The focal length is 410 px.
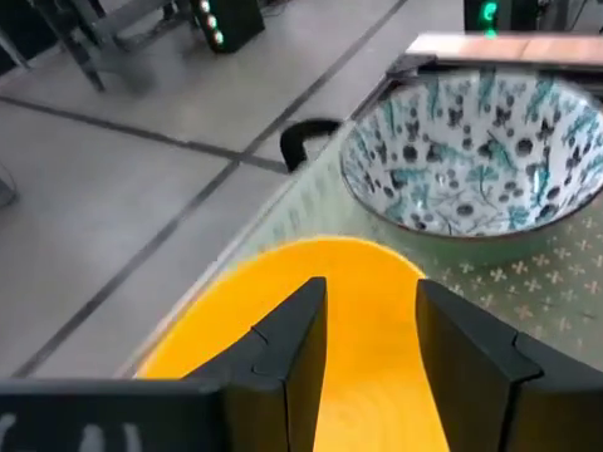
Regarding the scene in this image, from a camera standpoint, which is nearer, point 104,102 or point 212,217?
point 212,217

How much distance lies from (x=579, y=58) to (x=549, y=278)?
496mm

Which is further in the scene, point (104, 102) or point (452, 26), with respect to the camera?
point (104, 102)

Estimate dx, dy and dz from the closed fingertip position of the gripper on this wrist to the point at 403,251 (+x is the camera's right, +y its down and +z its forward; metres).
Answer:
(0.036, -0.006, 0.114)

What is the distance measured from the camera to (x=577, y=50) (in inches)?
21.24

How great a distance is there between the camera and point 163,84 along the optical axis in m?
3.478

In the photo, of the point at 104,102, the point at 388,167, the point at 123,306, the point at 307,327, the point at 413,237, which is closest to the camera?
the point at 307,327

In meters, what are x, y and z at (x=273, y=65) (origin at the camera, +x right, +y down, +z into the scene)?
(-0.207, -1.217, 3.130)

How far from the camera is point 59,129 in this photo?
3354 millimetres

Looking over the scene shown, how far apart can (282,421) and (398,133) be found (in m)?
0.199

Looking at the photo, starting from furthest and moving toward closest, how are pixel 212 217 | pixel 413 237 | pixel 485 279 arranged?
pixel 212 217
pixel 485 279
pixel 413 237

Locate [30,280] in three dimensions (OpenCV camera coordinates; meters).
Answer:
(-1.338, 0.273, 2.142)

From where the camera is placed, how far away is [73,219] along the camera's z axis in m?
2.437

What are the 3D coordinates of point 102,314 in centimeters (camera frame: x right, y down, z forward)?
(-84.3, 37.8, 181.0)

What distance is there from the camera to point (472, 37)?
2.153 ft

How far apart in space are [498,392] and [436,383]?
28 millimetres

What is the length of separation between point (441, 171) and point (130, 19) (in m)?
3.828

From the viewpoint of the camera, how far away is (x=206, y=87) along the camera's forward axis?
10.542 ft

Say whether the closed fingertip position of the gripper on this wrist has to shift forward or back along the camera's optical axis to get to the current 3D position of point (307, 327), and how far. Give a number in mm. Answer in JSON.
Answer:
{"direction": "back", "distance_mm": 32}

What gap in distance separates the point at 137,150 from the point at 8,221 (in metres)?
0.864

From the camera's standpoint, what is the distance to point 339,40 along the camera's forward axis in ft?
10.253

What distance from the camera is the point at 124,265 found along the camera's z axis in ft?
6.531

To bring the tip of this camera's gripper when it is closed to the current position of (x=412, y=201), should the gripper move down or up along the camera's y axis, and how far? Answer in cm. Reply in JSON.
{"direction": "up", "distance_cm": 3.4}

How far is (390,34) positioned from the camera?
294.5 centimetres

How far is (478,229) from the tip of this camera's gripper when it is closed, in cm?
13.0

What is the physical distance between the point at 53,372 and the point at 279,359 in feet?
6.413
